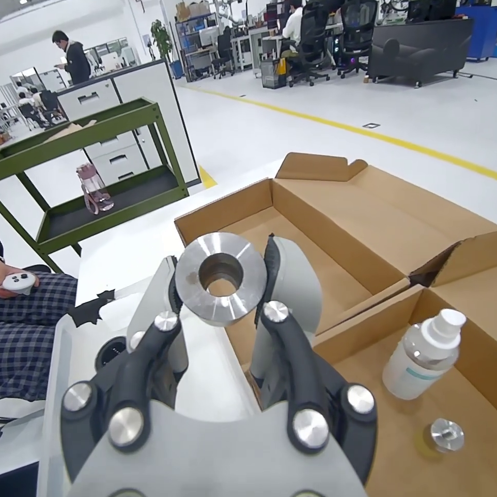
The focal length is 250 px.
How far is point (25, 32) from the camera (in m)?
4.70
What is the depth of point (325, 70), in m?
4.13
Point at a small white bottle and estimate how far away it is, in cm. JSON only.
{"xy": [424, 355], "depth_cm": 18.0}
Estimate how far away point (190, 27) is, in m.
5.16
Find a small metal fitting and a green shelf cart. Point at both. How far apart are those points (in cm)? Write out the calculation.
Small metal fitting: pixel (447, 435), depth ~ 17.9 cm
Green shelf cart: pixel (67, 144), depth ~ 81.3 cm
Difference in the image plane ~ 88.0 cm
Depth difference = 81.3 - 17.9 = 63.4 cm
Straight-line distance = sqrt(difference in the image plane**2 + depth difference**2) = sqrt(88.0**2 + 63.4**2) = 108.5 cm
